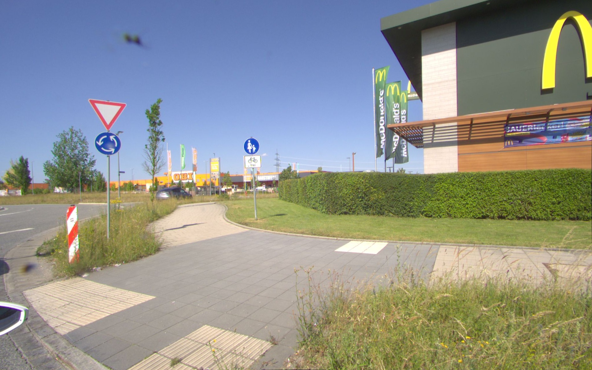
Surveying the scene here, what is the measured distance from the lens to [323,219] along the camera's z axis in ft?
36.6

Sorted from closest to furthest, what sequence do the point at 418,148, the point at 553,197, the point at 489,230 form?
the point at 489,230 → the point at 553,197 → the point at 418,148

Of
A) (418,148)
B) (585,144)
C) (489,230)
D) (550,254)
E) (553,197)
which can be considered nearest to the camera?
(550,254)

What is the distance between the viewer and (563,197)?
329 inches

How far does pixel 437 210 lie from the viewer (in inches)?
397

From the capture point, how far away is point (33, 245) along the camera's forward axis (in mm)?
7562

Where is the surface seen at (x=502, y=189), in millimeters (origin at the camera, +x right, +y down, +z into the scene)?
(6160, -37, 9050)

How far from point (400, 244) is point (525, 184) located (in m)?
4.93

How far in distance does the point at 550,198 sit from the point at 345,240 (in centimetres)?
614

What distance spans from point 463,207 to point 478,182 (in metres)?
0.86

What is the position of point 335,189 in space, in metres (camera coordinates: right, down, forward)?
(1.59, -0.05, 12.22)

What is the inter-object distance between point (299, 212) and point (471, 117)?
8874 millimetres

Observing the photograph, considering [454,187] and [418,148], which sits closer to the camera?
[454,187]

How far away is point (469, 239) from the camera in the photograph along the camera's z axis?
6761 mm

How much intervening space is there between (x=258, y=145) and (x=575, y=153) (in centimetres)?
1327

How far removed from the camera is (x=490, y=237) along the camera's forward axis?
267 inches

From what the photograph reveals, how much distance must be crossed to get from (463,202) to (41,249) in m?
11.7

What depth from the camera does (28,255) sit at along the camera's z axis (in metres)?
6.60

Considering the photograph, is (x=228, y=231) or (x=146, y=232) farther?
(x=228, y=231)

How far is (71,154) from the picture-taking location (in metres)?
48.0

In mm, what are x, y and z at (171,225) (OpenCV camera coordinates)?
(-4426, 1194, 10718)

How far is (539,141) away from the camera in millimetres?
13323

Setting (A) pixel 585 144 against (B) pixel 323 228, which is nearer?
(B) pixel 323 228
